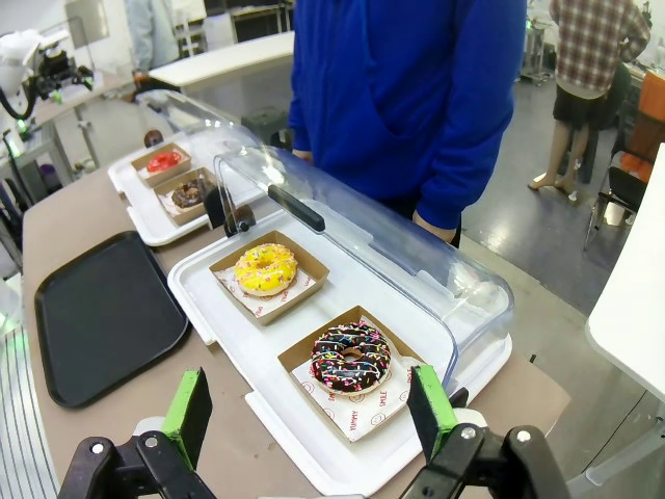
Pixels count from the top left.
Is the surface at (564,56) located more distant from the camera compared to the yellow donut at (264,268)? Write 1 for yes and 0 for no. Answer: 1
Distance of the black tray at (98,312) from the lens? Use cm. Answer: Looks like 54.6 centimeters.
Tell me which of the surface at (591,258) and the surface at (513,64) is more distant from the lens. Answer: The surface at (591,258) is the more distant one.
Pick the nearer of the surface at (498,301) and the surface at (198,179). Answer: The surface at (498,301) is in front.
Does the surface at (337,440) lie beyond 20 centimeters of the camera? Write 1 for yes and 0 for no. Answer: 1
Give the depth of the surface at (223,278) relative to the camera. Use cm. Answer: I'd say 57.6 centimeters.
